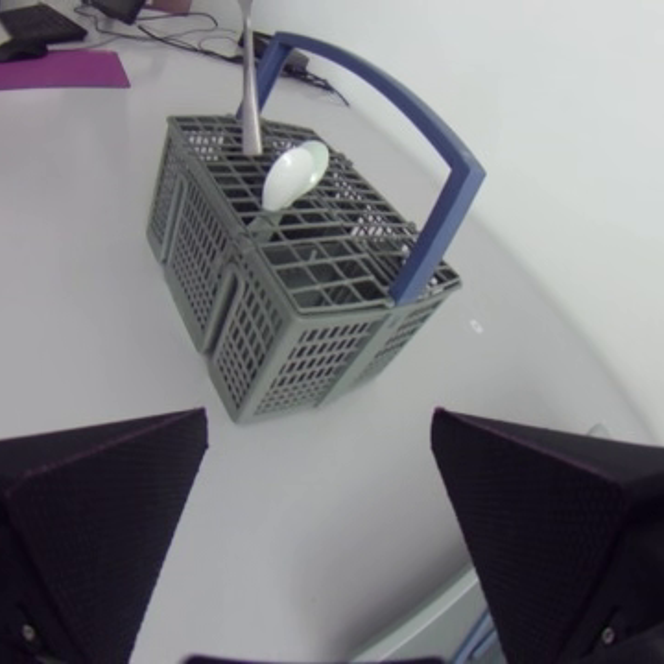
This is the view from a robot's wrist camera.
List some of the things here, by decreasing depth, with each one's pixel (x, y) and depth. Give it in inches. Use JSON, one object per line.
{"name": "white spoon", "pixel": [301, 168], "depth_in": 9.0}
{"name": "gray cutlery basket", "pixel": [297, 307], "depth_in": 7.8}

